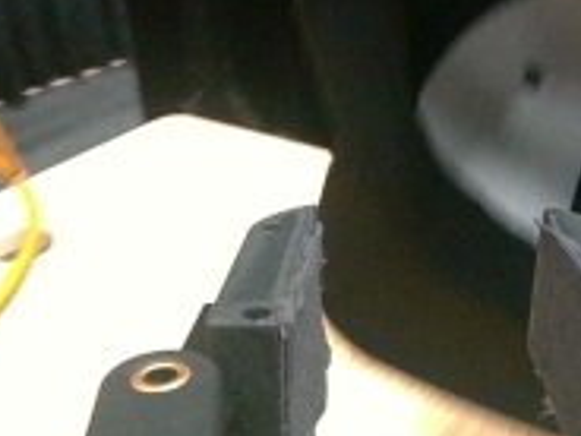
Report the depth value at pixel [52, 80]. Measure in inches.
100.6 inches.

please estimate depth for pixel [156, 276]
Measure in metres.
Depth: 0.488 metres.

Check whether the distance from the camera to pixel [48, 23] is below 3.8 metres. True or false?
true

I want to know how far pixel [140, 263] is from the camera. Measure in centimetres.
50.3 centimetres from the camera.

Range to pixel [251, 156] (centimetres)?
About 65.0 centimetres from the camera.

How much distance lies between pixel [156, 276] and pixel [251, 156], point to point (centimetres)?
Straight line: 19.8 centimetres.

